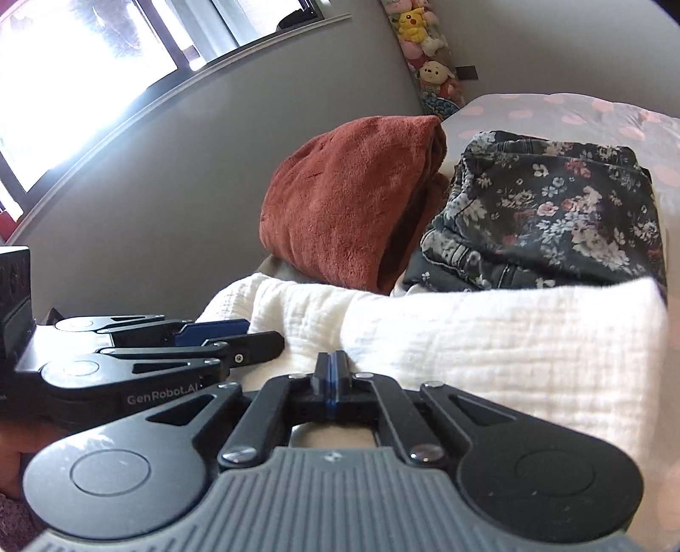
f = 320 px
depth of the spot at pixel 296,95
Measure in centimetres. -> 122.7 cm.
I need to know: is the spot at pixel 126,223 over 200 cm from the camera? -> no
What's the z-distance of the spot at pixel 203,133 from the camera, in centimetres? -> Close to 106.4 cm.
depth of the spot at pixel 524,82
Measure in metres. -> The spot at pixel 524,82 sits about 1.210 m away.
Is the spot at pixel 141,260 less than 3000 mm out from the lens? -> yes
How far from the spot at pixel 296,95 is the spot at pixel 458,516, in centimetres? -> About 149.3 cm.
